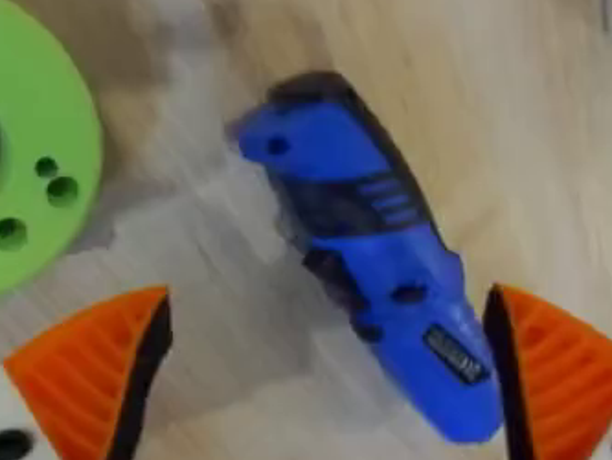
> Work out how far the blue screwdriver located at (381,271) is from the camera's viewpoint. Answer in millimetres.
253 millimetres
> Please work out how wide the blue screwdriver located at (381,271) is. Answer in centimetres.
4.6 centimetres
